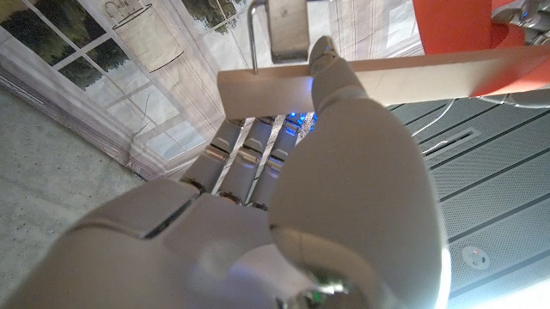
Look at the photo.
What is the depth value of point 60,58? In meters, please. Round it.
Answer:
0.47 meters from the camera.
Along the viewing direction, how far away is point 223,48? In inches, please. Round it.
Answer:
Around 21 inches.
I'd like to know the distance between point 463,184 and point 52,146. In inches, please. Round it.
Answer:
My estimate is 79 inches.
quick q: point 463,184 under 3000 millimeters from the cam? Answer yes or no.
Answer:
Yes
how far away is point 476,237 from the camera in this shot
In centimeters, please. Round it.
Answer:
111 centimeters from the camera.
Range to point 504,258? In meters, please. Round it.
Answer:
1.04 meters.
